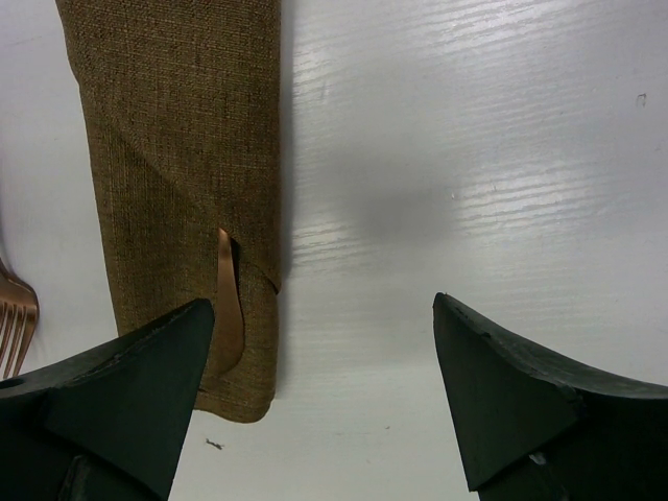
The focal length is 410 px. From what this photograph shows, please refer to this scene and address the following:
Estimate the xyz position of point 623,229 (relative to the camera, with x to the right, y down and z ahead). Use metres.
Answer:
(0.126, -0.011, 0.179)

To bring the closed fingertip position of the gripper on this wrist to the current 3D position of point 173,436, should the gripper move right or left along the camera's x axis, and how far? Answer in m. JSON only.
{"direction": "left", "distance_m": 0.040}

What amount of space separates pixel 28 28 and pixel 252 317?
0.160 meters

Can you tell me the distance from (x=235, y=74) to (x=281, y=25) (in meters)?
0.028

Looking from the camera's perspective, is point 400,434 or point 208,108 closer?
point 208,108

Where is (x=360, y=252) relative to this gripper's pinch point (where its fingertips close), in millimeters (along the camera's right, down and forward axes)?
(17, -20, 48)

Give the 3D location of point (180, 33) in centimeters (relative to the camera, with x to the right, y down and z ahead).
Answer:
(-6.0, -8.5, 15.7)

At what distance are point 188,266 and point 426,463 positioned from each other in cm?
17.9

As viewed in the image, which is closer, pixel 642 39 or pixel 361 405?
pixel 642 39

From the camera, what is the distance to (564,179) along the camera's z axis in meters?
0.174

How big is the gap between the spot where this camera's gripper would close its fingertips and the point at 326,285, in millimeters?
58

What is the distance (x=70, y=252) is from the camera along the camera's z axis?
8.51 inches

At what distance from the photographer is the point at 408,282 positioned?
0.201m

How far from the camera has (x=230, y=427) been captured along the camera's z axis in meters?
0.251

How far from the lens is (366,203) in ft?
0.617

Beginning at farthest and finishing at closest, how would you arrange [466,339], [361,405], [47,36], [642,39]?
[361,405], [47,36], [642,39], [466,339]

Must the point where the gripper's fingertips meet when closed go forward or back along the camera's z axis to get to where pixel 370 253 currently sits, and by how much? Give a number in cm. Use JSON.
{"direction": "forward", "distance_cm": 4.8}

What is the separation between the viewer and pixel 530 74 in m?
0.160

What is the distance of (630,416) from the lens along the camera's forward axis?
1.95 inches

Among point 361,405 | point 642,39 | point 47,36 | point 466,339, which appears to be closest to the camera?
point 466,339

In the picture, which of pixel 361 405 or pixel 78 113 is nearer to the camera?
pixel 78 113

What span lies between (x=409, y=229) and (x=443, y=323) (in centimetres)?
6.3

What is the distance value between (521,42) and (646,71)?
0.049 m

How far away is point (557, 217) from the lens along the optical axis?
0.591 ft

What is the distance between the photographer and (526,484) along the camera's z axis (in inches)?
3.07

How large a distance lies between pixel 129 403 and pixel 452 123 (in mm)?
151

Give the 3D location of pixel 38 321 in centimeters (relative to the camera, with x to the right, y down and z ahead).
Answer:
(-17.3, 4.0, 23.6)
